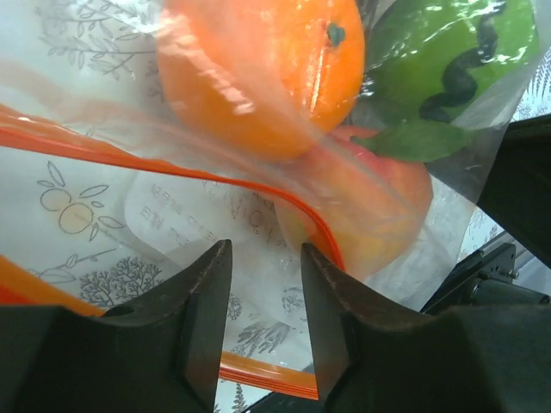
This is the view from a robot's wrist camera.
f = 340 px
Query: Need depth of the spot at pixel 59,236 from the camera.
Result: 13.0 centimetres
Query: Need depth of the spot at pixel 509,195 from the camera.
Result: 13.1 centimetres
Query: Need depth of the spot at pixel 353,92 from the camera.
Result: 11.8 centimetres
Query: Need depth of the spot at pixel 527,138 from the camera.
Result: 11.9 centimetres
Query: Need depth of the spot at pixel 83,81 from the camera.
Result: 12.5 centimetres
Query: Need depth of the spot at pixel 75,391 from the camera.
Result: 3.8 centimetres
